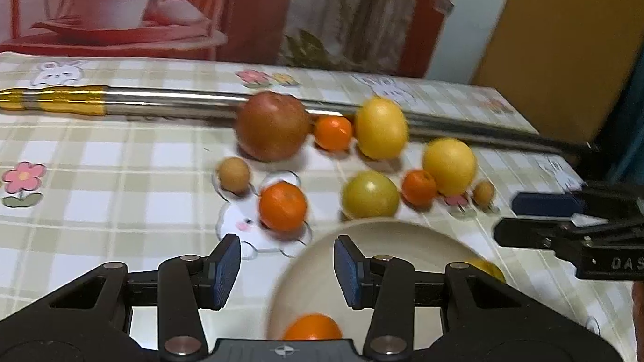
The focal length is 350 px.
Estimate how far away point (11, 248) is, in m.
0.18
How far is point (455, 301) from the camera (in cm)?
7.2
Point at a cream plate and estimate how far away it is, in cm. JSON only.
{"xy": [309, 287], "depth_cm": 20.2}
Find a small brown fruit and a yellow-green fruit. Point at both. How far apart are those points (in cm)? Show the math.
Small brown fruit: at (233, 173), depth ≈ 25.5 cm
Yellow-green fruit: at (381, 127), depth ≈ 30.6 cm
Gap across the image ≈ 13.0 cm
Depth gap = 30.6 - 25.5 = 5.1 cm
Distance = √(gap across the image² + depth gap²) = √(13.0² + 5.1²) = 14.0 cm
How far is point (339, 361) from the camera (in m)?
0.06
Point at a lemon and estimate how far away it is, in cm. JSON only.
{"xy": [449, 160], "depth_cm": 29.0}
